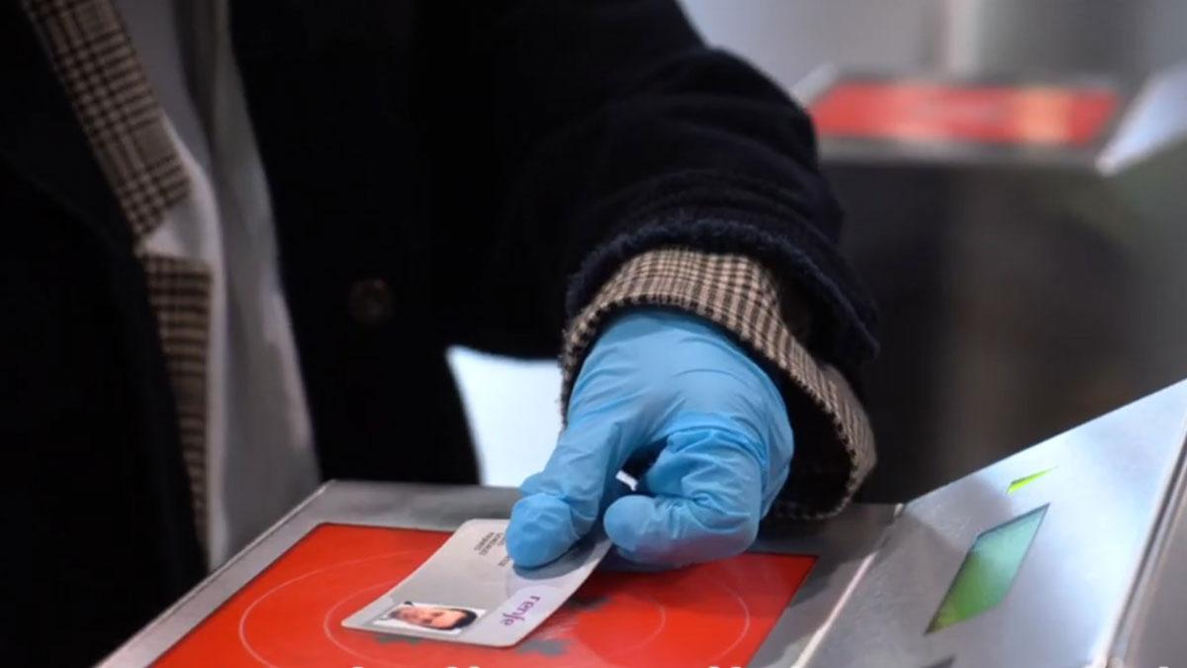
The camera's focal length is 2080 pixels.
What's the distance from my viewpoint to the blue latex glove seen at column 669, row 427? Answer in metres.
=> Depth: 0.779 metres.
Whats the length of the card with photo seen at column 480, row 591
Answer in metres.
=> 0.095 metres end to end.
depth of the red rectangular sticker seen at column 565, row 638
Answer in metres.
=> Its depth is about 0.697 metres.
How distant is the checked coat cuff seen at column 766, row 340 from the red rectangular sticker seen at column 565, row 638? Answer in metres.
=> Looks like 0.156 metres.
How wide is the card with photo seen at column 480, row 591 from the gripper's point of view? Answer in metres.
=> My estimate is 0.043 metres.
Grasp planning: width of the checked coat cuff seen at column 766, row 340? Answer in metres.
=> I'd estimate 0.123 metres.
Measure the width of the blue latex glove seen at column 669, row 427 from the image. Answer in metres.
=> I'd estimate 0.090 metres.
